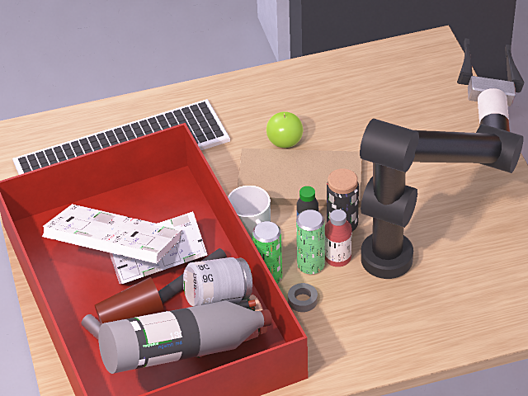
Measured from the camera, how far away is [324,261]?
118.50 inches

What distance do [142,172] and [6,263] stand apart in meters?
1.231

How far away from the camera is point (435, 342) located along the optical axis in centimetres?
288.3

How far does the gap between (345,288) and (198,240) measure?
11.71 inches

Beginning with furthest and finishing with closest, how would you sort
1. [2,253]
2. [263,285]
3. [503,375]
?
1. [2,253]
2. [503,375]
3. [263,285]

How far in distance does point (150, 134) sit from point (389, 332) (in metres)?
0.631

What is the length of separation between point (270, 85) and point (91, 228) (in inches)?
25.36

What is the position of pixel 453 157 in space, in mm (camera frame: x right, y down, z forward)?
(352, -74, 2902)

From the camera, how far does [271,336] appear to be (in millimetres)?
2901

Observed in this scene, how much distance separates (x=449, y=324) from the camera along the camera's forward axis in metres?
2.911

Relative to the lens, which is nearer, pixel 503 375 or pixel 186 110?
pixel 186 110

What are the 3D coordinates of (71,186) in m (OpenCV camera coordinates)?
(-0.385, -0.022, 3.119)

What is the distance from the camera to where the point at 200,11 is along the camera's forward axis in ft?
16.410

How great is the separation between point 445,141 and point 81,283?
74.8 cm

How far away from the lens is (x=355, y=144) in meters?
3.244

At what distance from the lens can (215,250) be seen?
3.051m

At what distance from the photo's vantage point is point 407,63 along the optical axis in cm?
341.2

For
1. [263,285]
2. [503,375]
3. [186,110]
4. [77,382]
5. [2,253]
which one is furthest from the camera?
[2,253]

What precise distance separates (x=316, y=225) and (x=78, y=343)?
0.494 meters

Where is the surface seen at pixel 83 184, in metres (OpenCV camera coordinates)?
(-0.362, -0.027, 3.128)

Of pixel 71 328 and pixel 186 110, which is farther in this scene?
pixel 186 110

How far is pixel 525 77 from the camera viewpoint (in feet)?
15.549

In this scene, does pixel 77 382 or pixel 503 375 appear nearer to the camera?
pixel 77 382
